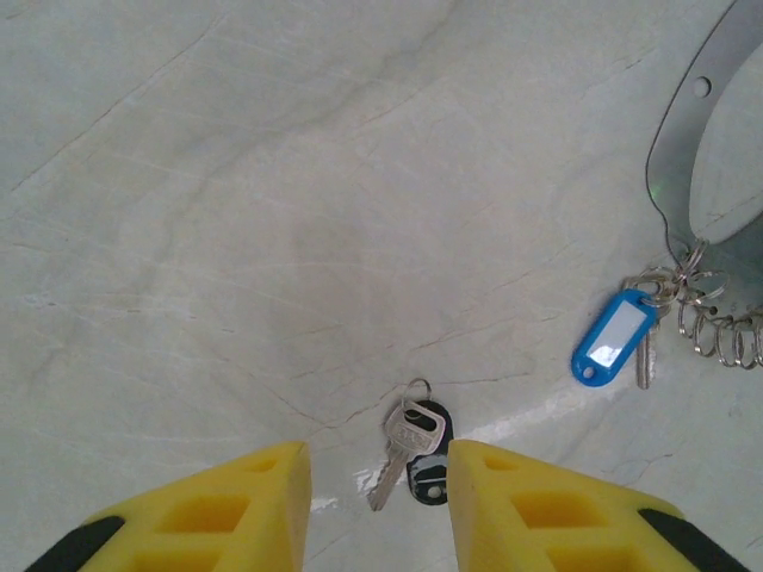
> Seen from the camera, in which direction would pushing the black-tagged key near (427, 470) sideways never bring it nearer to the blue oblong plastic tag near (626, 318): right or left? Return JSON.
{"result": "left"}
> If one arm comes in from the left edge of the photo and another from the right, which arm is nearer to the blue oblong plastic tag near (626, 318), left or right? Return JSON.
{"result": "right"}
